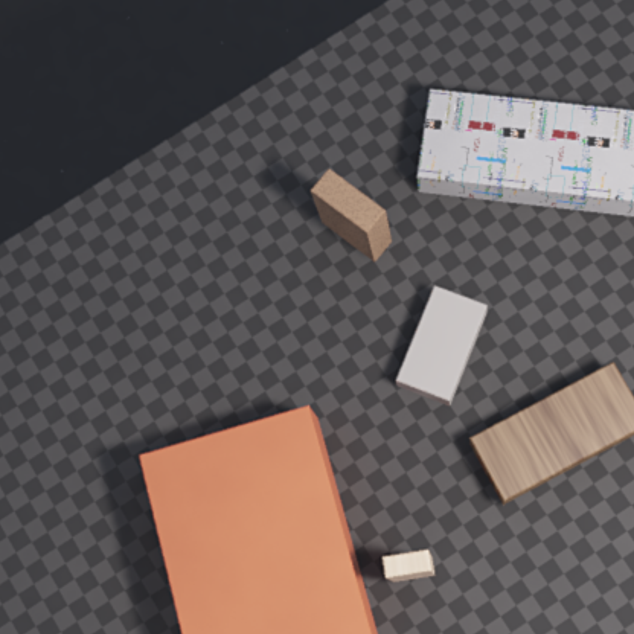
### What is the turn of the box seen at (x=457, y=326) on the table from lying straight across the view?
67 deg

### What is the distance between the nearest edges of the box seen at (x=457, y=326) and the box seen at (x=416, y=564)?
0.092 m

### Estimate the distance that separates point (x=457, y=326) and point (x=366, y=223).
0.086 m

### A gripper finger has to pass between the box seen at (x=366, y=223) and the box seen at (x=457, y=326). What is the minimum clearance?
0.043 m

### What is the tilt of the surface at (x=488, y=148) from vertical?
90 deg

